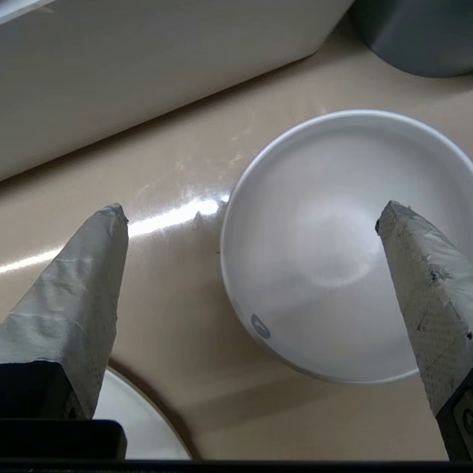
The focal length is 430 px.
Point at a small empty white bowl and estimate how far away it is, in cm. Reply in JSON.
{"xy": [354, 244], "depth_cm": 24.0}
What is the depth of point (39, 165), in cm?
24.5
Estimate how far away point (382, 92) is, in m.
0.236
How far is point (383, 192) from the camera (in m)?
0.216
